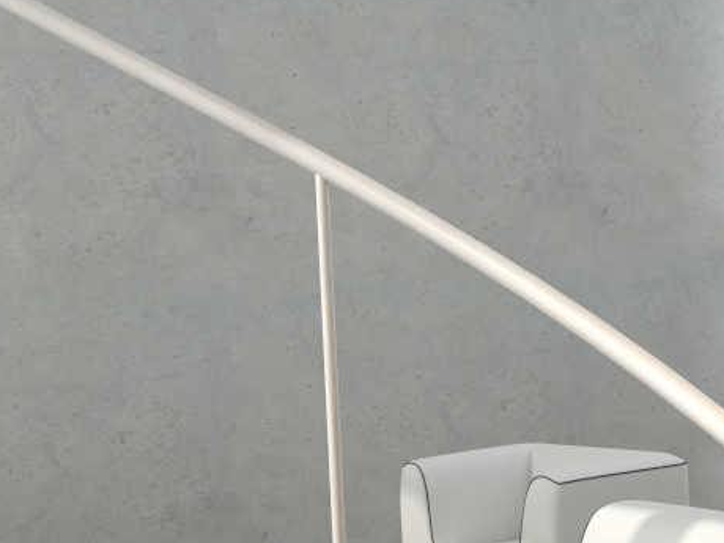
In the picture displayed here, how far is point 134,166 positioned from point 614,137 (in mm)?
2693

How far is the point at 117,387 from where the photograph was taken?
6271 millimetres

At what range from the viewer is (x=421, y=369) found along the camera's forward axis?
7.00 metres

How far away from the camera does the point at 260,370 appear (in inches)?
260

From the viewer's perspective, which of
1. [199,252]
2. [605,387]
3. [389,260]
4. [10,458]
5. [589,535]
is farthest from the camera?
[605,387]

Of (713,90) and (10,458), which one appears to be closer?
(10,458)

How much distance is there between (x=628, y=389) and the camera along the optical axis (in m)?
7.59

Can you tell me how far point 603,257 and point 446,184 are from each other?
3.34 ft

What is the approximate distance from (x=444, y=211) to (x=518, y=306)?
0.64 meters

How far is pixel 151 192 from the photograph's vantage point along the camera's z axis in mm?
6390

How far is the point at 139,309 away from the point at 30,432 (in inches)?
29.5

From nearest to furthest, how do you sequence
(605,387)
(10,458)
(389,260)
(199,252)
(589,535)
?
(589,535)
(10,458)
(199,252)
(389,260)
(605,387)

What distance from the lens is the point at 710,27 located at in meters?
7.93

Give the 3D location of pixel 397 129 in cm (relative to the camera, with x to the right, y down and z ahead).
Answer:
(17, -70, 700)

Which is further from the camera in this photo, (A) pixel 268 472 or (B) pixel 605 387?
(B) pixel 605 387

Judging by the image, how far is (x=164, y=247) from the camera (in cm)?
640

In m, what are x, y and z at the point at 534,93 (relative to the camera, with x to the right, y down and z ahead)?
(0.88, -0.92, 7.38)

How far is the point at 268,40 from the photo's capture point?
22.0ft

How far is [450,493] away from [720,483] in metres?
3.12

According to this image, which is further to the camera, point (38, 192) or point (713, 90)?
point (713, 90)

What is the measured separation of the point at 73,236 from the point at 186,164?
0.65 m

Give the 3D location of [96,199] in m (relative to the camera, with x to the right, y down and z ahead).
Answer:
(-1.20, -0.33, 6.26)

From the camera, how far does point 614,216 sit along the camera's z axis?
24.9 ft
